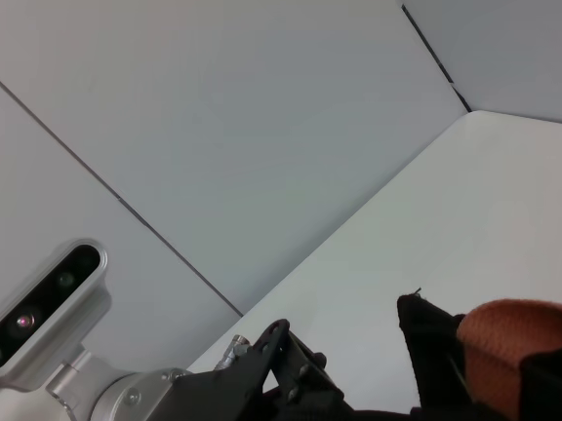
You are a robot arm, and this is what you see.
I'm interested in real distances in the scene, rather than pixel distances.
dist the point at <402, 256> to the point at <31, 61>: 0.436 meters
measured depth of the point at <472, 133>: 0.723 meters
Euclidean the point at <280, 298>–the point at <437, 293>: 0.225 meters
